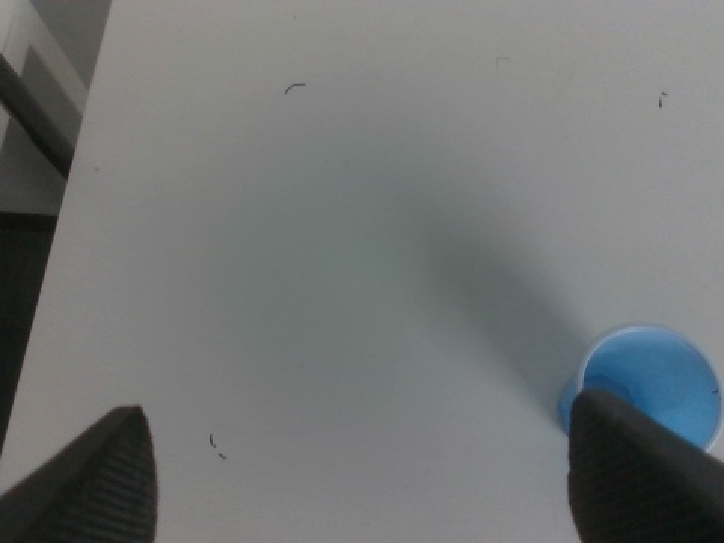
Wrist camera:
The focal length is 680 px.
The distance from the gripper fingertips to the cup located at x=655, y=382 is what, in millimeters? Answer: Approximately 290 mm.
